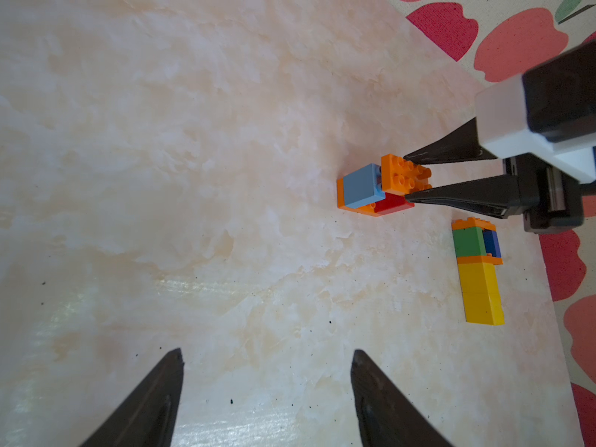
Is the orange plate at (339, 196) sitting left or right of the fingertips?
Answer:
right
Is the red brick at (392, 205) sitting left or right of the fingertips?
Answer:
right
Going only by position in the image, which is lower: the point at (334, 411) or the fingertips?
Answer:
the point at (334, 411)
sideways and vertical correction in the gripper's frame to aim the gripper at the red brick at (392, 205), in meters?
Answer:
0.134 meters to the right / 0.021 meters down
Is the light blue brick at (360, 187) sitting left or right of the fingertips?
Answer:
right
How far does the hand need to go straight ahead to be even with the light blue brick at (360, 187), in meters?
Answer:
about 0.174 meters
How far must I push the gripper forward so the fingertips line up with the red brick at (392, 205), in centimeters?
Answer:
about 18.3 centimeters
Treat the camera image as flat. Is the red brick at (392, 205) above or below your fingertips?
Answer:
above
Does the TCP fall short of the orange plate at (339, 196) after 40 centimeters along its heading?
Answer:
no
